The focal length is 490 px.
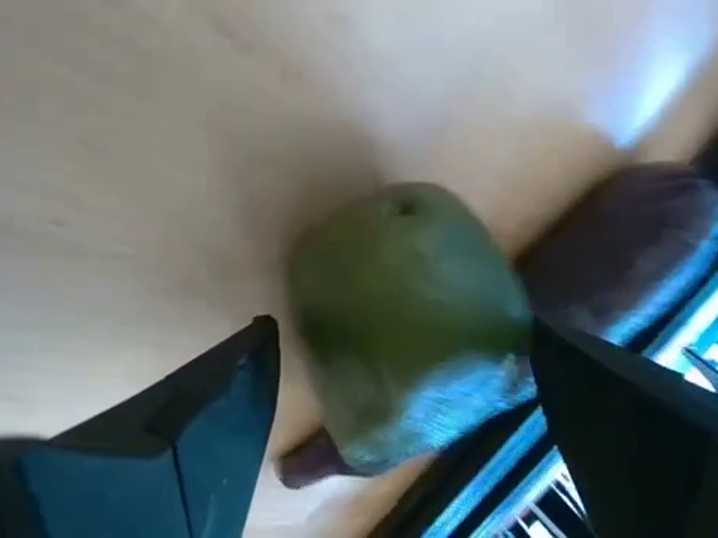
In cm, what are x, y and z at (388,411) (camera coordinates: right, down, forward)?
(0.5, 2.7, 9.2)

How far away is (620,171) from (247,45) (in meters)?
0.139

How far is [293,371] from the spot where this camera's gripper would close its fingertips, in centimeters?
4.2

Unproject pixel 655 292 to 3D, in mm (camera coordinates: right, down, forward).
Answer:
(90, 7, 148)

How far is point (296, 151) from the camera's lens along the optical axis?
0.101m

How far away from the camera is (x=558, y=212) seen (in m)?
0.165

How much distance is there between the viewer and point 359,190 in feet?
0.376

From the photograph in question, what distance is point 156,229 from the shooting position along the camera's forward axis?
9.4 centimetres

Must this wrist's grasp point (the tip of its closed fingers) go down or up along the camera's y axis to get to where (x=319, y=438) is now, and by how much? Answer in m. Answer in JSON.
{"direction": "down", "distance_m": 0.039}

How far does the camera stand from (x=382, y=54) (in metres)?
0.098

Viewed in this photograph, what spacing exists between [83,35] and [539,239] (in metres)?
0.144

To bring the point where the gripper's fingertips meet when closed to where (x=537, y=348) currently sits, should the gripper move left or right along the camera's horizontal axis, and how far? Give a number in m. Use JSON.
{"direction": "right", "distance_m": 0.028}

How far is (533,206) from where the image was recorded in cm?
15.5

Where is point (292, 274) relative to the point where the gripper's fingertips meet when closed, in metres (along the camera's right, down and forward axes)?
(-0.023, -0.017, 0.002)

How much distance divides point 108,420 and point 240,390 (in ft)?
0.077

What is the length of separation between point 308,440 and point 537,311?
8.6 centimetres

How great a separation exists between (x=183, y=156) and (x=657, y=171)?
5.94 inches

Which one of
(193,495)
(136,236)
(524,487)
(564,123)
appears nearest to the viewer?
(193,495)

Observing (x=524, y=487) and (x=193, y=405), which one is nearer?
(x=193, y=405)

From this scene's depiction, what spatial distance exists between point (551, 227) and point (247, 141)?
0.378 feet

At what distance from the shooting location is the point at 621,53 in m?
0.136

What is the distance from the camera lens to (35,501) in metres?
0.036

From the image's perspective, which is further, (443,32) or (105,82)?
(443,32)

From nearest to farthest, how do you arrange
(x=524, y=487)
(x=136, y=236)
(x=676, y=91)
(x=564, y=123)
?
1. (x=136, y=236)
2. (x=564, y=123)
3. (x=676, y=91)
4. (x=524, y=487)

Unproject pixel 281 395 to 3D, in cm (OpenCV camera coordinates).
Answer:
(-2.3, 3.7, 14.3)

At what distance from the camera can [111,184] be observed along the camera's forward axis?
0.086 metres
